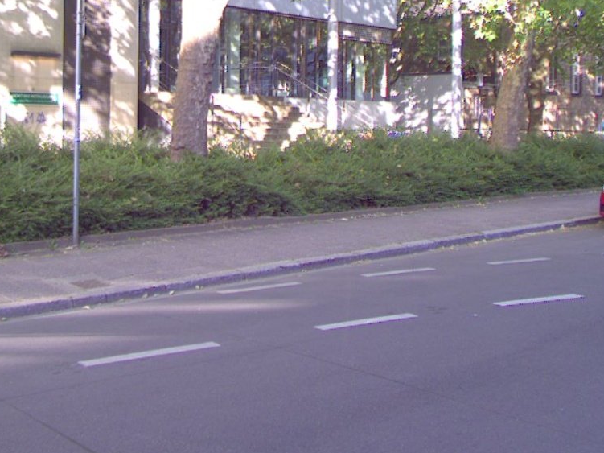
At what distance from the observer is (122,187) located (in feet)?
33.1

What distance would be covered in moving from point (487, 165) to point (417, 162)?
2.06 metres

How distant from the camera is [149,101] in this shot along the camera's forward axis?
2040 cm

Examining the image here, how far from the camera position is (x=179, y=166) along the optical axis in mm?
10951

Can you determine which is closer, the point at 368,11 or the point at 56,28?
the point at 56,28

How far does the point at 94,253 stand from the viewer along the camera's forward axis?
8.66 meters

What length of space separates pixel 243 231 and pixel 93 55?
9.50 m

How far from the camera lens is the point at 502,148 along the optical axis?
17.4m

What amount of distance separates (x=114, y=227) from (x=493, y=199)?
8.70m

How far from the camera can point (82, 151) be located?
11091mm

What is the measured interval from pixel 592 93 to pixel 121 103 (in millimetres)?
43810

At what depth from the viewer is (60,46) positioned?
17.5 metres

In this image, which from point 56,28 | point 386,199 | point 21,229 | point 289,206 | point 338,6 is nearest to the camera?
point 21,229

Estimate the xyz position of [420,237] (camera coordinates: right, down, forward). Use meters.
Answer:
(1.54, 0.12, 11.08)

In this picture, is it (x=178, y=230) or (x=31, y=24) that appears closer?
(x=178, y=230)

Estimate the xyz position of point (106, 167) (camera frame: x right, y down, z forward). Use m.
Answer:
(-2.57, -0.72, 10.29)

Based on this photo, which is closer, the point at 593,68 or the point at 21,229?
the point at 21,229

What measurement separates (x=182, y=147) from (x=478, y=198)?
21.9ft

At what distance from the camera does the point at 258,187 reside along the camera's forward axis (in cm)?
1152

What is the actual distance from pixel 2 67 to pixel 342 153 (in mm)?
8005

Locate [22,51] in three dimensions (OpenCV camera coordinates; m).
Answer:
(-6.17, -3.65, 16.71)

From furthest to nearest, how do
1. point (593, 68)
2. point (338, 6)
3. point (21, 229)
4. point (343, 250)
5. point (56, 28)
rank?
point (593, 68) > point (338, 6) > point (56, 28) > point (343, 250) > point (21, 229)

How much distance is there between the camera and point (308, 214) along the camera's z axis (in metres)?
12.2
